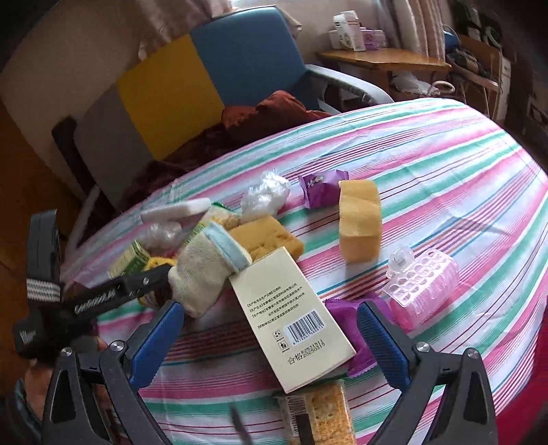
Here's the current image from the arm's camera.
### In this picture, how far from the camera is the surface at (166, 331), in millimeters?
90 mm.

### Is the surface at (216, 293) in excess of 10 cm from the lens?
Yep.

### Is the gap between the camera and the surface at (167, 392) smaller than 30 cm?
Yep.

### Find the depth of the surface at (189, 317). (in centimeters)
21.0 cm.

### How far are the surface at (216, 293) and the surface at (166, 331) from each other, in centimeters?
8.0 cm.

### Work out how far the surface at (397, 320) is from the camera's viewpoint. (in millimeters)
141 mm.

